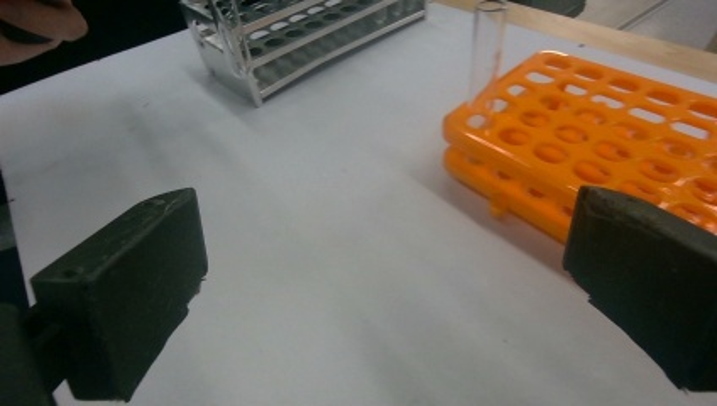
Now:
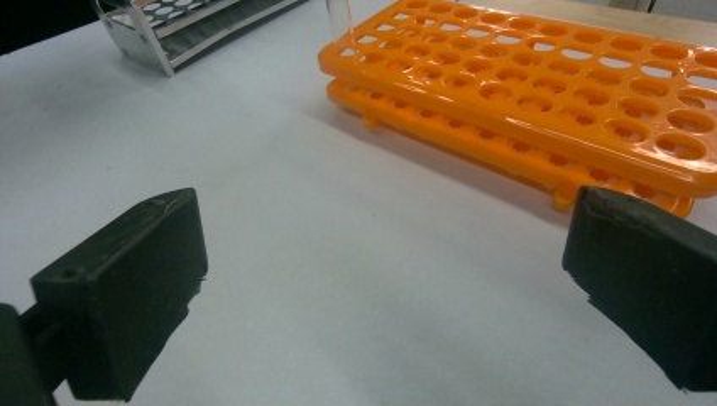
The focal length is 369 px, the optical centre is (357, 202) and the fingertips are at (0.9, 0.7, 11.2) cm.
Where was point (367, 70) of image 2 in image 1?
[495, 144]
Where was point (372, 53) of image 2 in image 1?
[502, 123]
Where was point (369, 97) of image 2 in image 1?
[496, 176]
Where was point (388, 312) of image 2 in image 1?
out of view
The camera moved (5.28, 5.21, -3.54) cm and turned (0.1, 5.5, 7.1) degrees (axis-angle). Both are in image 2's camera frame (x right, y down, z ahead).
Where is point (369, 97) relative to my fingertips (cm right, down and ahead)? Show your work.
Same point in image 1: (496, 176)
Lens distortion: small
Without the rotation = (496, 176) rotated by (-0.1, -5.5, -7.1) degrees = (453, 163)
Shift in x = 453 - 369 = 84 px
Pixels from centre = 453 - 357 = 96 px
Depth = (focal length × move right - pixels from centre × move ahead) / shift = (369 × 5.28 - 96 × (-3.54)) / 84 = (1948.32 - (-339.84)) / 84 = 2288.16 / 84 = 27.2 cm
Right of the camera = (x - centre x) × depth / focal length = (369 - 357) × 27.2 / 369 = 0.9 cm
Down from the camera = (y - centre y) × depth / focal length = (97 - 202) × 27.2 / 369 = -7.7 cm
Offset = (right, down, depth) - fingertips = (0.9, -7.7, 27.2) - (0.9, 0.7, 11.2) = (0.0, -8.4, 16.0) cm
Between the fingers? no
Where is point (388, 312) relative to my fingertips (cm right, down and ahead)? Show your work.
Same point in image 1: out of view, so can't triangulate
Depth by eye ≈ 18.2 cm
Right of the camera = (x - centre x) × depth / focal length = (388 - 357) × 18.2 / 369 = 1.5 cm
Down from the camera = (y - centre y) × depth / focal length = (312 - 202) × 18.2 / 369 = 5.4 cm
Offset = (right, down, depth) - fingertips = (1.5, 5.4, 18.2) - (0.9, 0.7, 11.2) = (0.6, 4.7, 7.0) cm
Between the fingers? no
